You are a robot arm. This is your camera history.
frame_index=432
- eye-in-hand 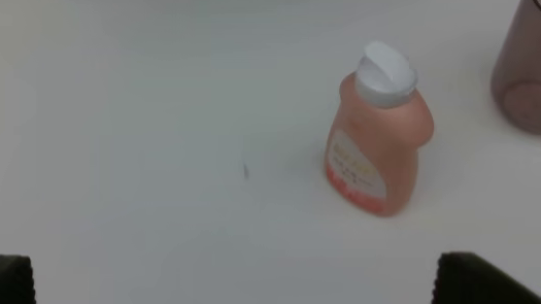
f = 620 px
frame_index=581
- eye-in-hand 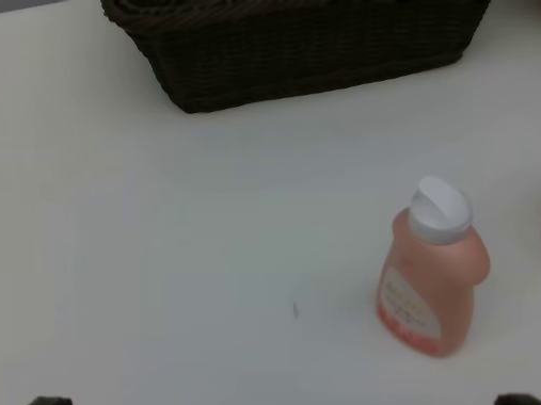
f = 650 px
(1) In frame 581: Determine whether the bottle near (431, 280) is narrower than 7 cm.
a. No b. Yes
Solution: b
